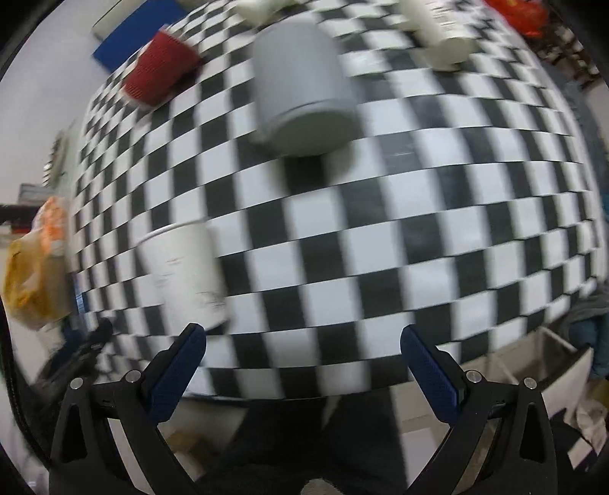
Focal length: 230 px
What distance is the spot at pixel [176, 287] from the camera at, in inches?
~7.7 in
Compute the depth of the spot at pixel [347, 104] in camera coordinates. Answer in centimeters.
~12.2 cm
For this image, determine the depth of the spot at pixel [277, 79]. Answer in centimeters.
~11.6 cm
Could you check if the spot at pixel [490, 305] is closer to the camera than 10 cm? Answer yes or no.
no
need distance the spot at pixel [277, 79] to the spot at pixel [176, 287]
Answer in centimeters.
~19.1 cm
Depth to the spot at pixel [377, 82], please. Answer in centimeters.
~17.3 cm
